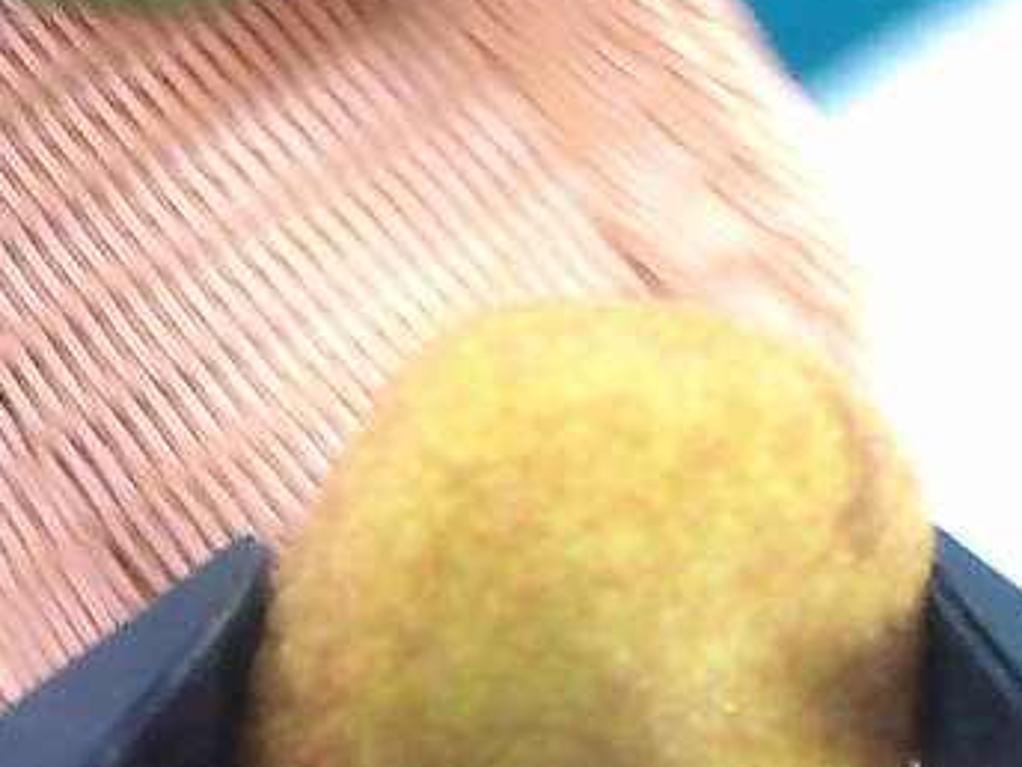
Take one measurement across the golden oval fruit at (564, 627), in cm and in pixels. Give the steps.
True size ≈ 4.9 cm
Opposite edges: (268, 627), (919, 627)
Apparent size = 919 - 268 = 651 px
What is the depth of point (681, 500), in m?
0.097
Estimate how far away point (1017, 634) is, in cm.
9.9
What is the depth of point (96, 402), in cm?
28.7
